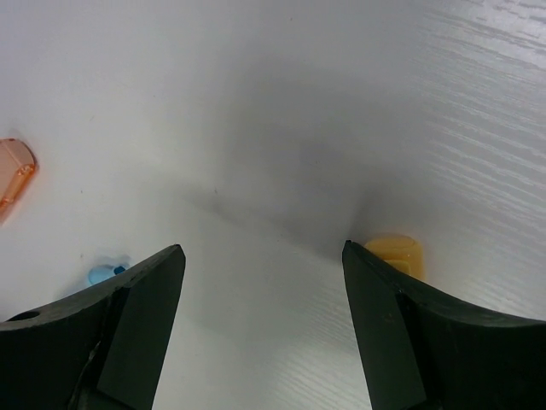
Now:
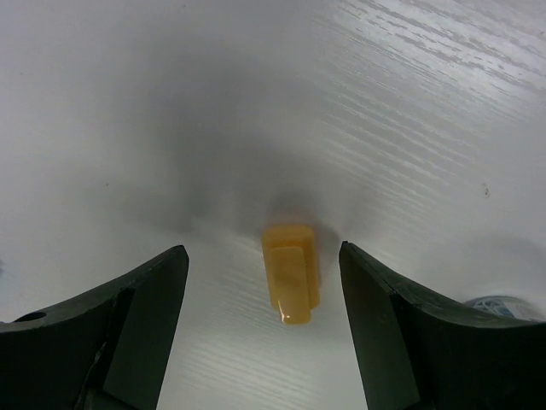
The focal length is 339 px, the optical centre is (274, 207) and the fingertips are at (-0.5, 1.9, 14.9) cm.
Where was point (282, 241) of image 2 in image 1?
[385, 254]
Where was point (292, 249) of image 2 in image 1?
[397, 263]
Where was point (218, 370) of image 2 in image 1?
[311, 388]
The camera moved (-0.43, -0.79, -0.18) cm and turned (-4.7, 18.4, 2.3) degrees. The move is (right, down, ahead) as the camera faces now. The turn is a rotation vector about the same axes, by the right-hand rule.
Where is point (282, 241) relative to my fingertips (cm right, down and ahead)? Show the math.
In image 1: (385, 254)
Lens distortion: small
With the camera's turn undone = (385, 254) rotated by (4.7, -18.4, -2.3) degrees = (273, 222)
Disparity in y = 222 − 241 = -19 px
Pixels from centre = 222 − 207 = 15 px
Depth = (focal length × move down − pixels from centre × move ahead) / disparity = (339 × (-0.79) − 15 × (-0.18)) / (-19) = (-267.81 − (-2.7)) / (-19) = -265.11 / (-19) = 14.0 cm
Right of the camera = (x − centre x) × depth / focal length = (282 − 274) × 14.0 / 339 = 0.3 cm
Down from the camera = (y − centre y) × depth / focal length = (241 − 207) × 14.0 / 339 = 1.4 cm
Offset = (right, down, depth) − fingertips = (0.3, 1.4, 14.0) − (-0.5, 1.9, 14.9) = (0.8, -0.5, -0.9) cm
Between the fingers? maybe
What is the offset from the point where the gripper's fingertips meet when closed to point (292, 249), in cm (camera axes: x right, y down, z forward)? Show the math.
In image 1: (397, 263)
Lens distortion: small
With the camera's turn undone = (397, 263) rotated by (4.7, -18.4, -2.3) degrees = (284, 230)
Disparity in y = 230 − 249 = -19 px
Pixels from centre = 230 − 207 = 23 px
Depth = (focal length × move down − pixels from centre × move ahead) / disparity = (339 × (-0.79) − 23 × (-0.18)) / (-19) = (-267.81 − (-4.14)) / (-19) = -263.67 / (-19) = 13.9 cm
Right of the camera = (x − centre x) × depth / focal length = (292 − 274) × 13.9 / 339 = 0.7 cm
Down from the camera = (y − centre y) × depth / focal length = (249 − 207) × 13.9 / 339 = 1.7 cm
Offset = (right, down, depth) − fingertips = (0.7, 1.7, 13.9) − (-0.5, 1.9, 14.9) = (1.2, -0.2, -1.0) cm
Between the fingers? yes
